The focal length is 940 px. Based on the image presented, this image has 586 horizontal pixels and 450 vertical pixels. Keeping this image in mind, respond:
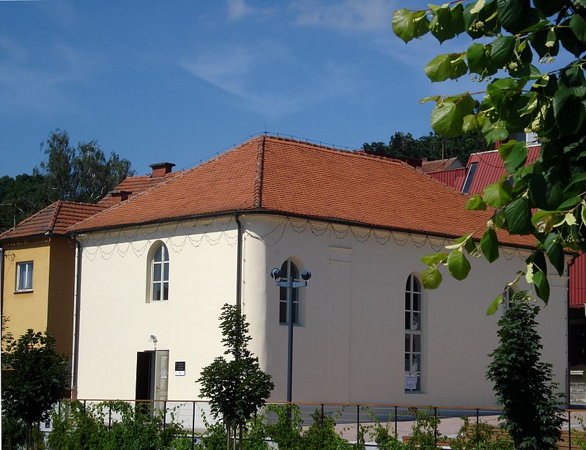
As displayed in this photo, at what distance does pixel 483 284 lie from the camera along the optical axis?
106 feet

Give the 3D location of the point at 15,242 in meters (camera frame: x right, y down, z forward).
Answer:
(-10.28, 0.64, 34.69)

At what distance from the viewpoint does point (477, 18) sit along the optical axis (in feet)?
12.3

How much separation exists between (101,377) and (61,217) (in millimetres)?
6756

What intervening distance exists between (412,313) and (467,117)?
27127 mm

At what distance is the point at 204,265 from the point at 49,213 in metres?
9.37

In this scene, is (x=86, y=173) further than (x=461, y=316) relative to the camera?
Yes

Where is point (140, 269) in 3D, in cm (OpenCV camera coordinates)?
(-488, 142, 2997)

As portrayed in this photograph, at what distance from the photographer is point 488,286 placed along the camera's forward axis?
3256 cm

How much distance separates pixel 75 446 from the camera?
2180 cm

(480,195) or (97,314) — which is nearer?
(480,195)

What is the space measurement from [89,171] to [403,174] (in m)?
35.6

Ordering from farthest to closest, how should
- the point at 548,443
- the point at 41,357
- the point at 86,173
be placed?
1. the point at 86,173
2. the point at 41,357
3. the point at 548,443

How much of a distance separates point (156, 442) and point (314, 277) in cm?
867

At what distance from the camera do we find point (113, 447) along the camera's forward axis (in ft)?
69.2

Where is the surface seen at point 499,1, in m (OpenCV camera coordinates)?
(0.79, -0.86, 3.60)

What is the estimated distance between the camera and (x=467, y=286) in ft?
105

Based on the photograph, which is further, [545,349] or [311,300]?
[545,349]

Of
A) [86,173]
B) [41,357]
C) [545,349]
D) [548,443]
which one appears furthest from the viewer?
[86,173]

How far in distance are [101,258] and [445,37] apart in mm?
28552

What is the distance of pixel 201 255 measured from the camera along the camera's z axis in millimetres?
28156

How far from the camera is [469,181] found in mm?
43312

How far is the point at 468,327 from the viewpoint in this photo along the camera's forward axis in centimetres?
3170
